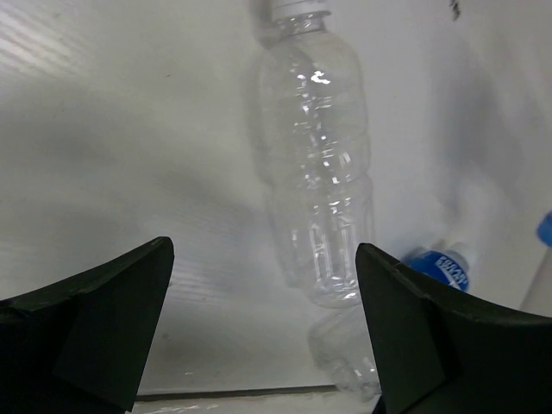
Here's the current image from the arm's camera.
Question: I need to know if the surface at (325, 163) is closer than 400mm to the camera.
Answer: yep

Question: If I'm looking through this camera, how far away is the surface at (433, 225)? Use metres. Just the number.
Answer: 0.382

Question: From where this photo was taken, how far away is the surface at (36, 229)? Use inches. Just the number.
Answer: 6.7

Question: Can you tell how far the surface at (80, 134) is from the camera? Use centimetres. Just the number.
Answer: 17.0

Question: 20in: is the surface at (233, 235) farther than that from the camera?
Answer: nope

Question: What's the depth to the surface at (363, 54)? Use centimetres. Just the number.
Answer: 25.8

